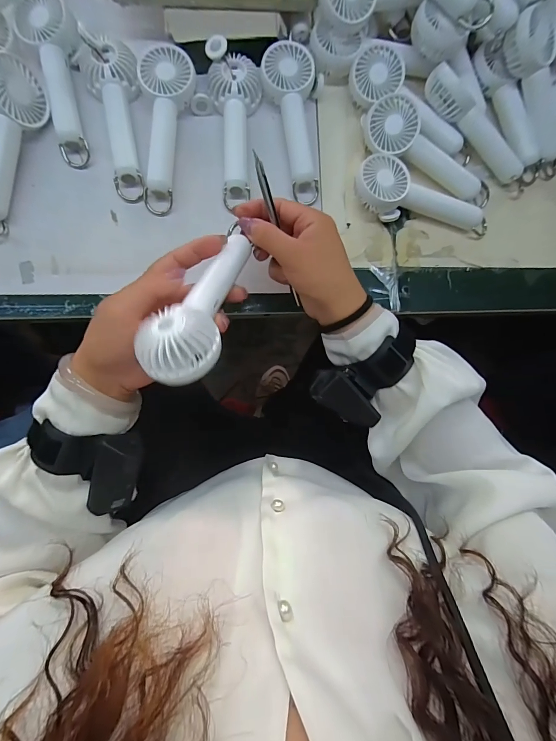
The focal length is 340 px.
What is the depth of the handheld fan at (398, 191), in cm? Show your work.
Endpoints: (361, 163), (479, 235)
Physical size ≈ 15.3 cm
Size in pixels = √((479 − 361)² + (235 − 163)²) = 138 px
Depth = focal length × physical size ÷ size in pixels = 340 × 15.3 ÷ 138 = 37.7 cm
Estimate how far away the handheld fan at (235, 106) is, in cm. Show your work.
Endpoints: (223, 38), (246, 201)
Physical size ≈ 17.7 cm
Size in pixels = √((246 − 223)² + (201 − 38)²) = 165 px
Depth = focal length × physical size ÷ size in pixels = 340 × 17.7 ÷ 165 = 36.5 cm
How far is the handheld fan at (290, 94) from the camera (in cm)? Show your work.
Endpoints: (291, 40), (295, 199)
Physical size ≈ 17.4 cm
Size in pixels = √((295 − 291)² + (199 − 40)²) = 159 px
Depth = focal length × physical size ÷ size in pixels = 340 × 17.4 ÷ 159 = 37.2 cm
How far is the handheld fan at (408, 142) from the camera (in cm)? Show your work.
Endpoints: (392, 93), (479, 204)
Physical size ≈ 15.8 cm
Size in pixels = √((479 − 392)² + (204 − 93)²) = 141 px
Depth = focal length × physical size ÷ size in pixels = 340 × 15.8 ÷ 141 = 38.1 cm
